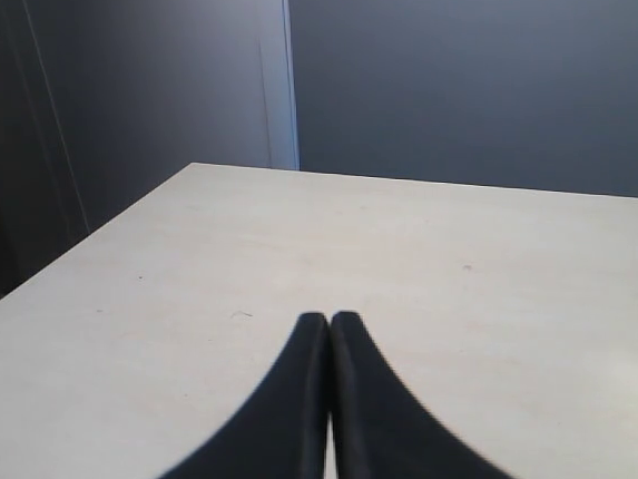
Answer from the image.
distance from camera to the dark wall at (469, 67), in mm? Leave out the unit.
896
Is point (434, 81) less than 1500 mm away from where the picture was taken? Reply YES or NO.
YES
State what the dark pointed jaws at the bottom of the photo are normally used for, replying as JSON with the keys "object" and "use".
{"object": "gripper jaws", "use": "grasping and holding objects"}
How far would I have to move to get from point (434, 81) to the dark wall at (469, 67) in a straight line, in mm? Leave out the unit.
60
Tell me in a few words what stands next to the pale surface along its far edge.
Dark grey upright panels.
Give the range difference of point (568, 3) relative to point (451, 243). Use mm. Leave out the unit.
234
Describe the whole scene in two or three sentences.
A pale, mostly bare flat surface with a few small marks stretches across the view. Dark grey upright panels stand along its back and left side. Two dark, tapered gripper fingers reach in from the bottom of the picture.
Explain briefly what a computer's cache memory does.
It keeps frequently used data close to the processor so it can be reached faster.
